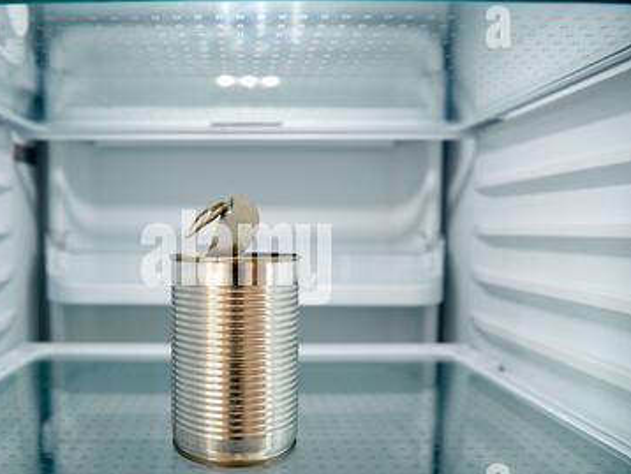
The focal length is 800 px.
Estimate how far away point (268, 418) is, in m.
0.46
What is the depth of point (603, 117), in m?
0.54
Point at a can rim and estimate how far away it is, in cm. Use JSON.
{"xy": [237, 258], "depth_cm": 44.0}
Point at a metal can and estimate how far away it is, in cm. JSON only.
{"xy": [235, 356], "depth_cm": 44.6}
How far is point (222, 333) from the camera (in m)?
0.45
